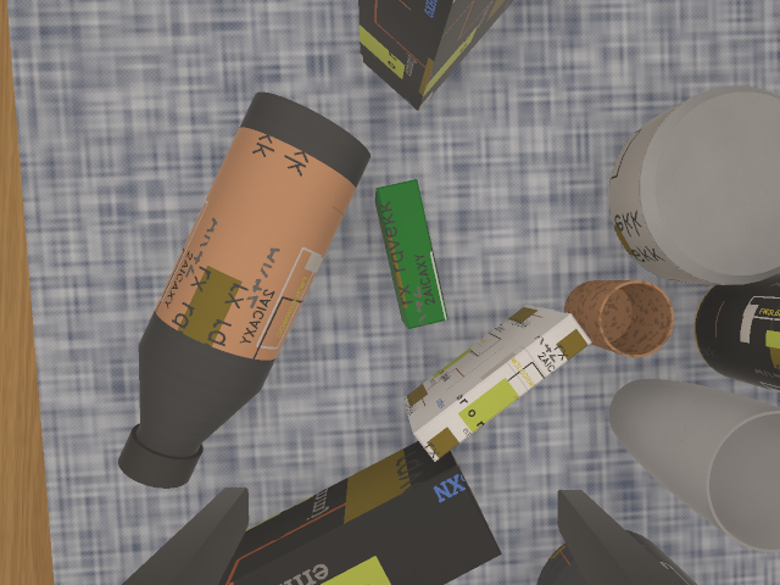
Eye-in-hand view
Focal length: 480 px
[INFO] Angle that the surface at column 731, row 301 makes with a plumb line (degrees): 0
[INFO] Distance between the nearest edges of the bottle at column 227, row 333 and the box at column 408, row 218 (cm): 0.8
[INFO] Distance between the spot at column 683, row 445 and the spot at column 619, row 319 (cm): 6.9
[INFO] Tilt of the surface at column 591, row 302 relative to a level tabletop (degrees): 89
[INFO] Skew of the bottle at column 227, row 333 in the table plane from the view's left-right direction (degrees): 65
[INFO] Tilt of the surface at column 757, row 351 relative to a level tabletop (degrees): 90
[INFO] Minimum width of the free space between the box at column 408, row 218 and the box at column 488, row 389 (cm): 2.4
